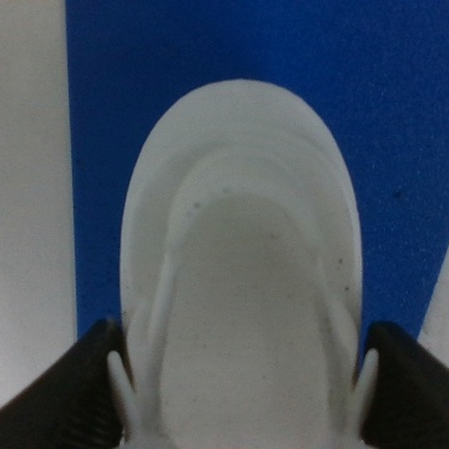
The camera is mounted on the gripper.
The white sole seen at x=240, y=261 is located 0.03 m from the end effector's fingertips.
